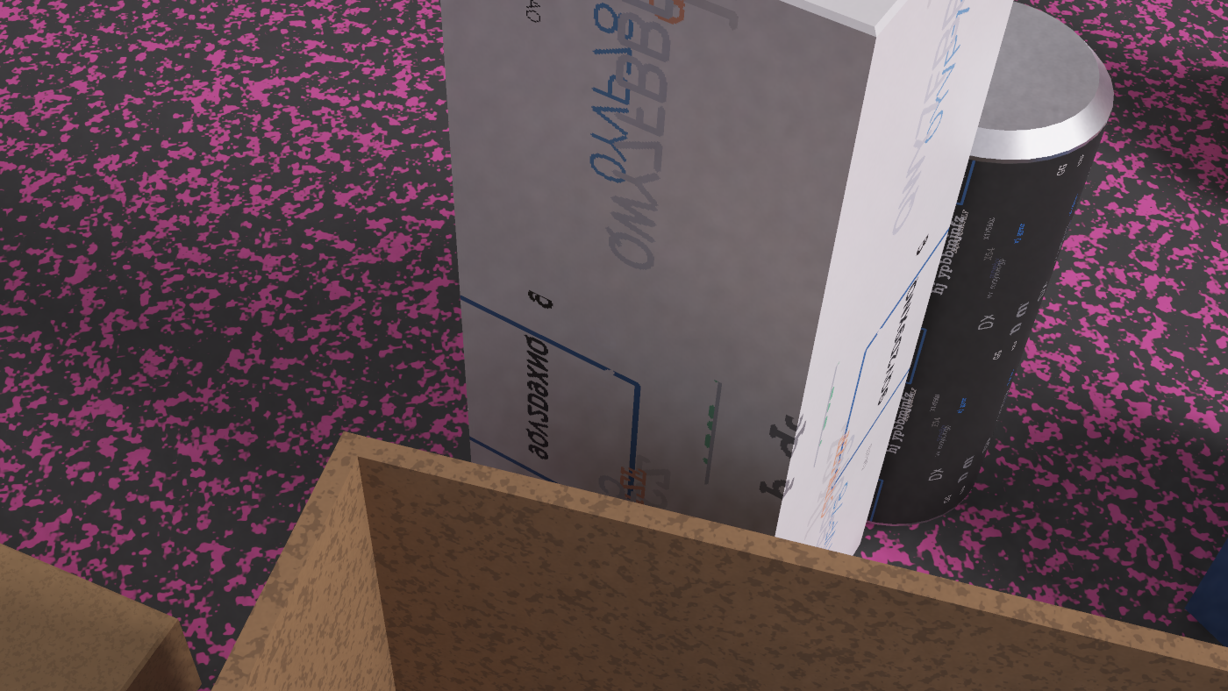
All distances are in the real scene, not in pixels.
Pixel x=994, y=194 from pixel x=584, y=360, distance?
0.091 metres.

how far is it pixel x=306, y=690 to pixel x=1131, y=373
0.273 metres.

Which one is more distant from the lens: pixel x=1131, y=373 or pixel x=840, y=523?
Pixel x=1131, y=373.

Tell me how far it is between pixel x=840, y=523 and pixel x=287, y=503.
0.146 metres.

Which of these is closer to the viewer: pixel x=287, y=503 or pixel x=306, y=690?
Pixel x=306, y=690.

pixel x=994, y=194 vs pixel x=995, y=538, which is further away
Pixel x=995, y=538.

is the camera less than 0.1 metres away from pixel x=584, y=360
No.

